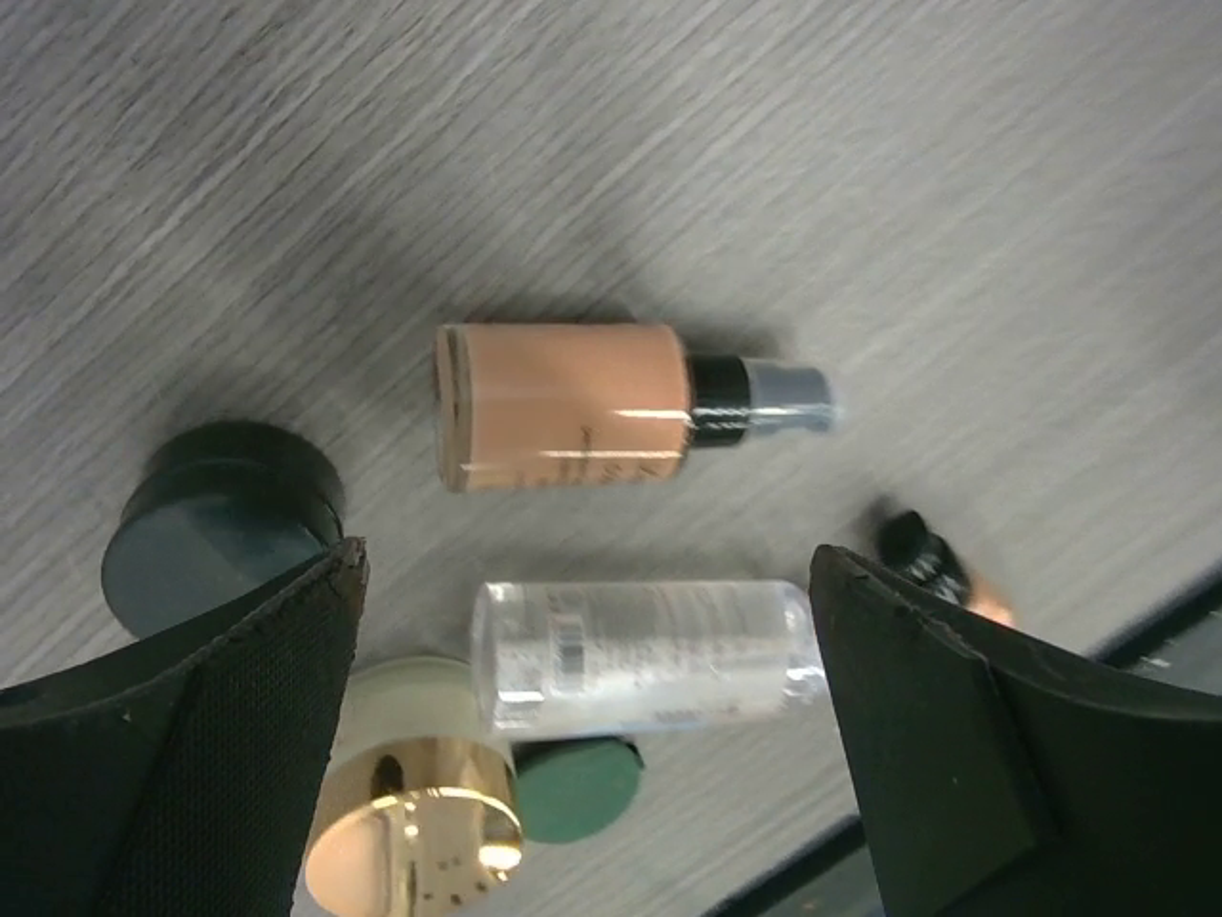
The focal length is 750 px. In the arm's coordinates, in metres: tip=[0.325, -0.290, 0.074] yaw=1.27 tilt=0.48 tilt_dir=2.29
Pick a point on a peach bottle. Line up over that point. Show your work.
Peach bottle: at (564, 405)
Going straight down, the gripper lands at: (543, 442)
Gap right in the image ≈ -0.001 m
Gap up in the image ≈ 0.025 m
Image right, in the arm's axes = (cos(yaw), sin(yaw)) = (cos(1.27), sin(1.27)) = (0.296, 0.955)
Image up, in the arm's axes = (-sin(yaw), cos(yaw)) = (-0.955, 0.296)
Move = gap right × image right + gap up × image up = -0.001 × (0.296, 0.955) + 0.025 × (-0.955, 0.296) = (-0.024, 0.006) m
Goal = tip + move = (0.325, -0.290) + (-0.024, 0.006) = (0.301, -0.284) m
Distance to move = √((-0.024)² + 0.006²) = 0.025 m
Lined up already (within 0.02 m)? 0.025 ≥ 0.02, so no
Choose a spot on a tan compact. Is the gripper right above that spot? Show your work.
Tan compact: at (409, 826)
Going straight down, the gripper lands at: (543, 442)
Gap right in the image ≈ -0.044 m
Gap up in the image ≈ -0.083 m
Image right, in the arm's axes = (cos(yaw), sin(yaw)) = (cos(1.27), sin(1.27)) = (0.296, 0.955)
Image up, in the arm's axes = (-sin(yaw), cos(yaw)) = (-0.955, 0.296)
Move = gap right × image right + gap up × image up = -0.044 × (0.296, 0.955) + (-0.083) × (-0.955, 0.296) = (0.066, -0.067) m
Goal = tip + move = (0.325, -0.290) + (0.066, -0.067) = (0.391, -0.357) m
Distance to move = √(0.066² + (-0.067)²) = 0.094 m
Lined up (within 0.02 m)? 0.094 ≥ 0.02, so no
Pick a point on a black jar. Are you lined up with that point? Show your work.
Black jar: at (209, 524)
Going straight down, the gripper lands at: (543, 442)
Gap right in the image ≈ -0.073 m
Gap up in the image ≈ 0.006 m (measured in the arm's xy plane; from this camera angle, the point appears below the landing spot)
Image right, in the arm's axes = (cos(yaw), sin(yaw)) = (cos(1.27), sin(1.27)) = (0.296, 0.955)
Image up, in the arm's axes = (-sin(yaw), cos(yaw)) = (-0.955, 0.296)
Move = gap right × image right + gap up × image up = -0.073 × (0.296, 0.955) + 0.006 × (-0.955, 0.296) = (-0.027, -0.068) m
Goal = tip + move = (0.325, -0.290) + (-0.027, -0.068) = (0.298, -0.358) m
Distance to move = √((-0.027)² + (-0.068)²) = 0.073 m
Lined up (within 0.02 m)? 0.073 ≥ 0.02, so no
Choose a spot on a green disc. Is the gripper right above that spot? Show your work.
Green disc: at (575, 789)
Going straight down, the gripper lands at: (543, 442)
Gap right in the image ≈ 0.006 m
Gap up in the image ≈ -0.132 m
Image right, in the arm's axes = (cos(yaw), sin(yaw)) = (cos(1.27), sin(1.27)) = (0.296, 0.955)
Image up, in the arm's axes = (-sin(yaw), cos(yaw)) = (-0.955, 0.296)
Move = gap right × image right + gap up × image up = 0.006 × (0.296, 0.955) + (-0.132) × (-0.955, 0.296) = (0.128, -0.033) m
Goal = tip + move = (0.325, -0.290) + (0.128, -0.033) = (0.453, -0.323) m
Distance to move = √(0.128² + (-0.033)²) = 0.132 m
Lined up (within 0.02 m)? 0.132 ≥ 0.02, so no
